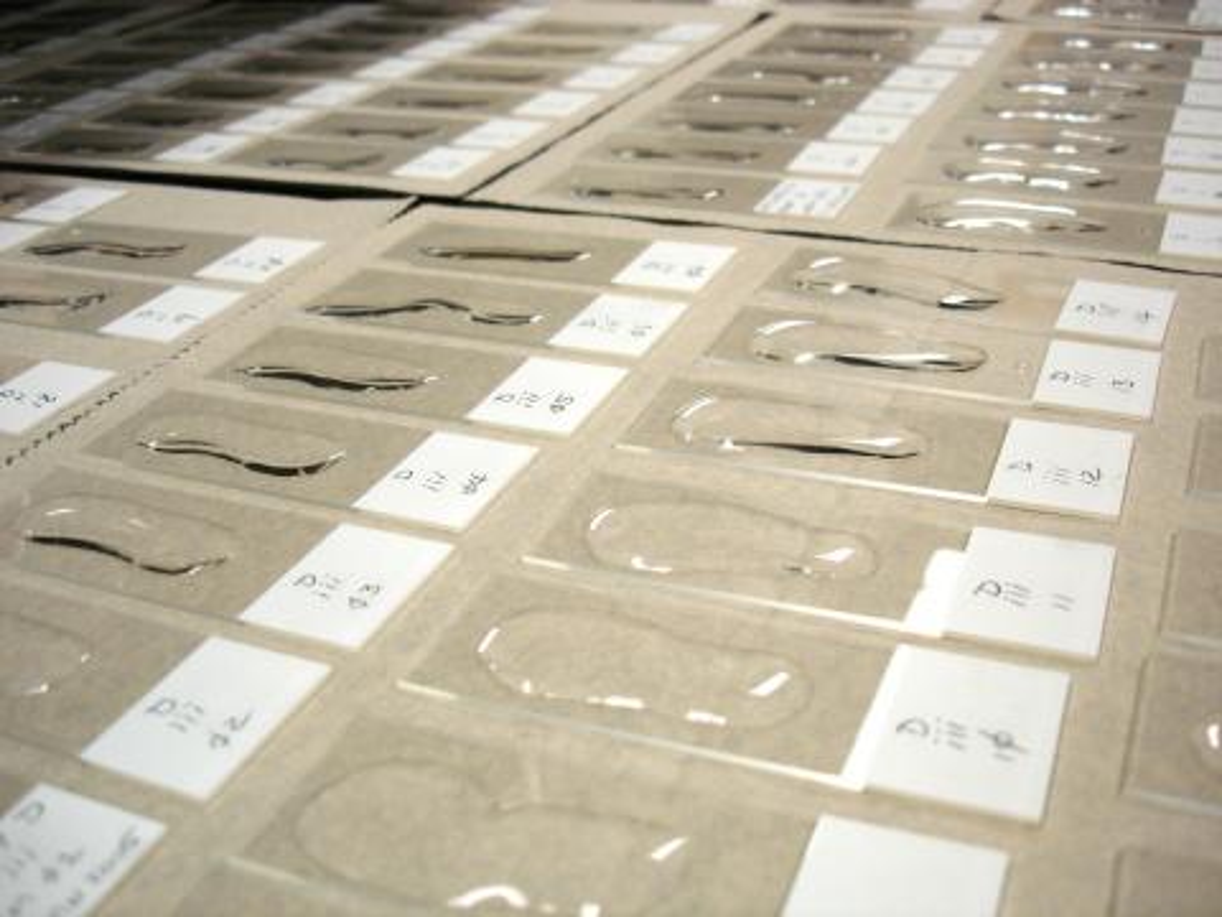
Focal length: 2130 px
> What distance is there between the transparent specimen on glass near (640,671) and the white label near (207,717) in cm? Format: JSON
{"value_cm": 4.8}
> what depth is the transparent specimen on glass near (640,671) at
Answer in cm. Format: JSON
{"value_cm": 23.8}
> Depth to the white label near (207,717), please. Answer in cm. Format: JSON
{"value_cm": 23.4}
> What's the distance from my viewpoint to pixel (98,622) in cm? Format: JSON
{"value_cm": 25.3}
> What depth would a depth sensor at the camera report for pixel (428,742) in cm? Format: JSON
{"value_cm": 23.0}
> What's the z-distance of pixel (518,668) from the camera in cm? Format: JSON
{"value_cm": 23.9}
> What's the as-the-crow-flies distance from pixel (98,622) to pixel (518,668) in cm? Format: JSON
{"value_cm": 5.2}
